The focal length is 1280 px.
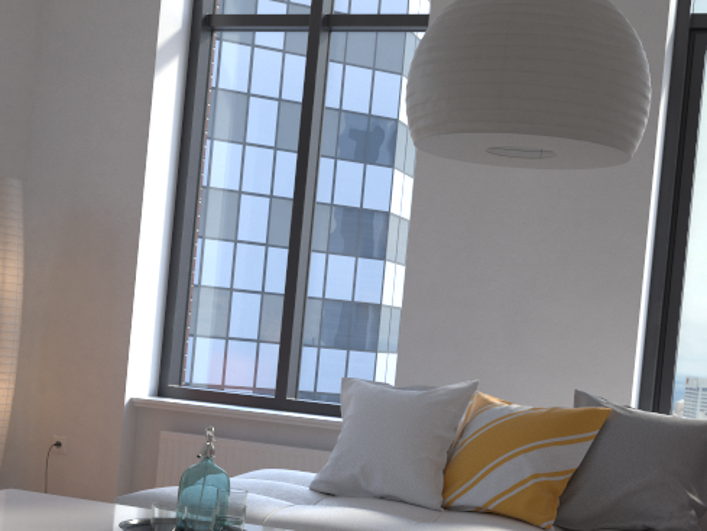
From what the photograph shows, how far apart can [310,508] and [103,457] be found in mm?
2301

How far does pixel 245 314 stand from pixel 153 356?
493 mm

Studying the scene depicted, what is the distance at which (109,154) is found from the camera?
6.09 meters

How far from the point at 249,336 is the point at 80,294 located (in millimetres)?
849

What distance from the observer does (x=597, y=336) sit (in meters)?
5.33

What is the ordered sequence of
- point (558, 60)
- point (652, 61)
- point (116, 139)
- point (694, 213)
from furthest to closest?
point (116, 139)
point (694, 213)
point (652, 61)
point (558, 60)

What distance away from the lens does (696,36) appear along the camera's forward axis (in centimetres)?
573

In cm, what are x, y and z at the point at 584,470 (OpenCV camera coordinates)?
(75, 67, 417)

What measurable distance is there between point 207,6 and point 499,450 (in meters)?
3.17

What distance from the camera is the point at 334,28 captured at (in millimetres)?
6260

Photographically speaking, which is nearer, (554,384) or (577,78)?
(577,78)

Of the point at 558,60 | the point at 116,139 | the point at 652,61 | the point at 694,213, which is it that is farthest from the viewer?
the point at 116,139

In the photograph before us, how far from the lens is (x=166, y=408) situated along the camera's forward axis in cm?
596

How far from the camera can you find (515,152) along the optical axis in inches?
139

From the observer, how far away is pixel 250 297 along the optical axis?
248 inches

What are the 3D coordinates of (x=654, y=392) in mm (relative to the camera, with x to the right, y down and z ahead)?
(1306, 556, 5629)

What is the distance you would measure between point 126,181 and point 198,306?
750 mm

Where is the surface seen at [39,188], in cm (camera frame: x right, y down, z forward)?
(-152, -37, 619)

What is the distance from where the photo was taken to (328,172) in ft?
20.5

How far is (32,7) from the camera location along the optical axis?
625 centimetres

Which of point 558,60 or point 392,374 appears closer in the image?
point 558,60

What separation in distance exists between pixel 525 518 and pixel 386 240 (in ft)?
7.61

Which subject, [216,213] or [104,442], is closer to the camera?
[104,442]
